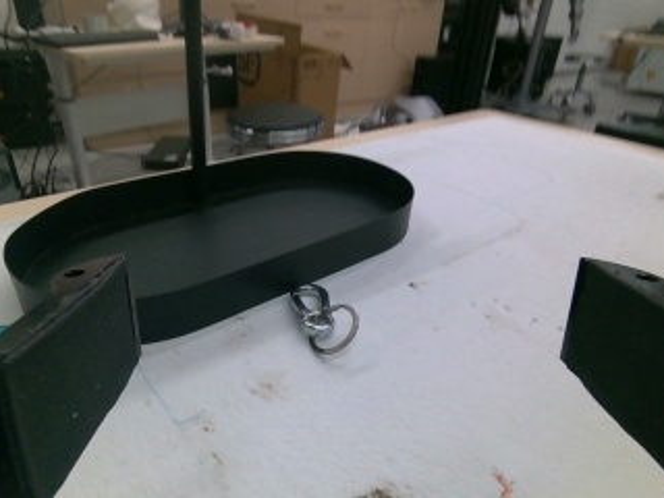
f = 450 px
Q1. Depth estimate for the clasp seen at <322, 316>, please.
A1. about 0.25 meters

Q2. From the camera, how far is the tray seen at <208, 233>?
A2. about 0.34 meters

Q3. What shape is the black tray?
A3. The tray is a long oval with rounded ends.

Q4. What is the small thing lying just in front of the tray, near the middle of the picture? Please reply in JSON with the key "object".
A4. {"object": "metal clasp with a key ring"}

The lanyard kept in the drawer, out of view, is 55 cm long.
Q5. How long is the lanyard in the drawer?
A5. The lanyard in the drawer is 55 cm long.

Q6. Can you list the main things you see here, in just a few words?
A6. Black tray, metal clasp with ring, white tabletop, stool, cardboard box

